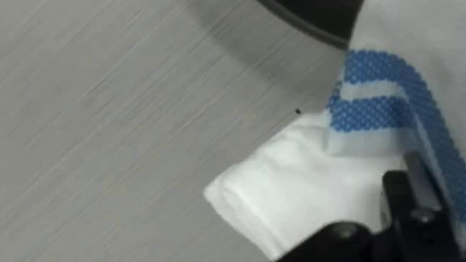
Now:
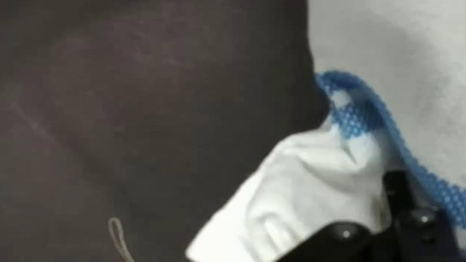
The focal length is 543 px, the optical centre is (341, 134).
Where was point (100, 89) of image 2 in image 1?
out of view
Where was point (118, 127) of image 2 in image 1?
out of view
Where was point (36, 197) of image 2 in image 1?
out of view
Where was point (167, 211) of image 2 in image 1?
out of view
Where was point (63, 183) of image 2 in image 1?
out of view
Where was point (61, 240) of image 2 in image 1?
out of view
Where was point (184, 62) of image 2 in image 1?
out of view
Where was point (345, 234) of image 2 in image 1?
on the gripper
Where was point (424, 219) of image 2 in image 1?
on the gripper
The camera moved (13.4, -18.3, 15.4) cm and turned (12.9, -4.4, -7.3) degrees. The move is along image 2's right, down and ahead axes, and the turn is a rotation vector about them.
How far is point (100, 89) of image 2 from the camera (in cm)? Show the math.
Match in image 1: out of view, so can't triangulate
Depth: about 17.4 cm
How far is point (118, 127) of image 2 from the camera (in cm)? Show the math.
Match in image 1: out of view, so can't triangulate
Depth: about 17.8 cm
